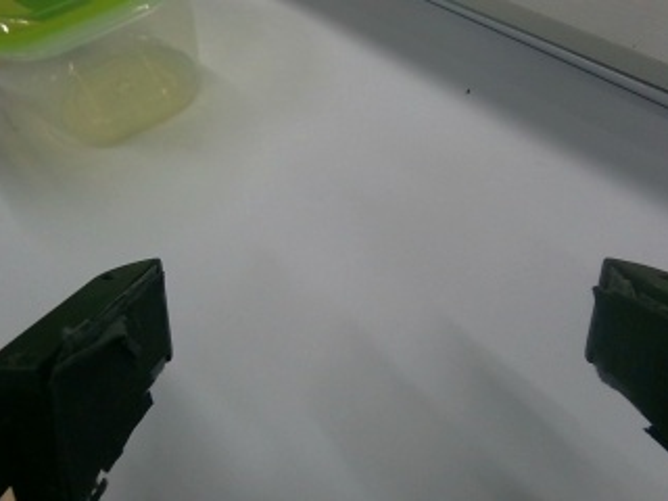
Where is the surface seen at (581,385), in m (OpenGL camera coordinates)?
(0.068, -0.037, -0.124)

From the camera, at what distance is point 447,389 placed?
0.421 ft

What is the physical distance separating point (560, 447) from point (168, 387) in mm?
112

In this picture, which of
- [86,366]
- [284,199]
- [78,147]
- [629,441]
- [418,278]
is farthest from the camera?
[78,147]

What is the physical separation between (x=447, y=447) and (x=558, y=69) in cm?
16.2

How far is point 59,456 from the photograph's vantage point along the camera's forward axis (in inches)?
2.34

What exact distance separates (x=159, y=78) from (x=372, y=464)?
19.4 cm

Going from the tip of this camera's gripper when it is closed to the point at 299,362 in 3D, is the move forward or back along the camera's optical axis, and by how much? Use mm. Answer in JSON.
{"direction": "forward", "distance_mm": 26}

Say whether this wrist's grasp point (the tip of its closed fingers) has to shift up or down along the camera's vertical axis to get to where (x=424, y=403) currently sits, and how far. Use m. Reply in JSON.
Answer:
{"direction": "down", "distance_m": 0.037}

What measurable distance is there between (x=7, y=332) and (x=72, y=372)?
0.399ft

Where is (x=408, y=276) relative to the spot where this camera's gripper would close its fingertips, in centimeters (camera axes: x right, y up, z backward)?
(1.5, -0.2, -3.6)

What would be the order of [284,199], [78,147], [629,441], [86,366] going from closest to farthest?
[86,366] < [629,441] < [284,199] < [78,147]

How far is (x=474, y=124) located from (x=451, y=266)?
0.220 ft

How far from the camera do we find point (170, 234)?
17.0 cm

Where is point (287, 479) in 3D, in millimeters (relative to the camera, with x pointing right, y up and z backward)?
(-13, -61, -121)

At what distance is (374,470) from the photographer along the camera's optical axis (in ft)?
0.39

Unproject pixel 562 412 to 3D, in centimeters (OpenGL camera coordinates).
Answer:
(6.2, -4.4, -12.1)

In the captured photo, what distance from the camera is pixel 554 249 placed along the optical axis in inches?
5.80

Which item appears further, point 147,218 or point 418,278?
point 147,218

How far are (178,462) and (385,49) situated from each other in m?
0.19

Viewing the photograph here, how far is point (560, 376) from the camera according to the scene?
0.413 feet

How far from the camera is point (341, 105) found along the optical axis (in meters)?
0.20

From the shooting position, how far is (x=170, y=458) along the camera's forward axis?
0.13 m

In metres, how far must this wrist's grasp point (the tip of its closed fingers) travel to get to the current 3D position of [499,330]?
0.05

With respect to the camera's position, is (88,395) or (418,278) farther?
(418,278)

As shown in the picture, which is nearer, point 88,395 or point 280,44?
point 88,395

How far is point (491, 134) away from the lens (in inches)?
6.96
